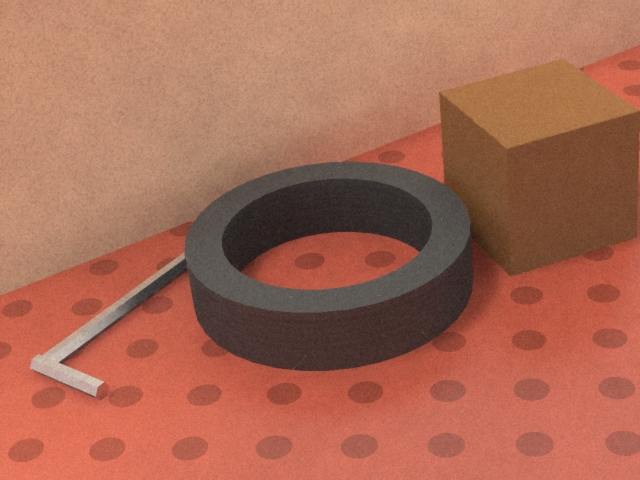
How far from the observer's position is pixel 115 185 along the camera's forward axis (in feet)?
1.73

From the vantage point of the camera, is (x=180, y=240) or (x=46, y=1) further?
(x=180, y=240)

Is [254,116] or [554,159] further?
[254,116]

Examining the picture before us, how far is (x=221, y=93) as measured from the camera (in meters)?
0.54

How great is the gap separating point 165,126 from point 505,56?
0.17m

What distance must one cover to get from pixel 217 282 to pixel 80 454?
75mm

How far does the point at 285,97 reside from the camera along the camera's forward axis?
1.814ft

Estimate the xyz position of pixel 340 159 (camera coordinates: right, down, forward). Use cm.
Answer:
(0.9, -3.4, 58.2)

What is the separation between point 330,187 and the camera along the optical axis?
52.3 centimetres

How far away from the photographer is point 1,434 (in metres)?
0.45

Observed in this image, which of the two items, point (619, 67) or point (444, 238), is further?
point (619, 67)

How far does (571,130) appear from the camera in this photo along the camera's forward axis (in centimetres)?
47.4

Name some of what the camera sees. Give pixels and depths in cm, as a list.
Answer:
- block [542,164]: 47.6 cm

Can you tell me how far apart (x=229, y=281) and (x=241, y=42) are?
0.11 metres

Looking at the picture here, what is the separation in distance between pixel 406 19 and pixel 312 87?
5.1 cm

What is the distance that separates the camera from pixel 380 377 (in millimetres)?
451

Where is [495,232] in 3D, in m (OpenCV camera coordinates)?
(0.064, -0.003, 0.496)

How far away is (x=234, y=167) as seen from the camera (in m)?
0.55
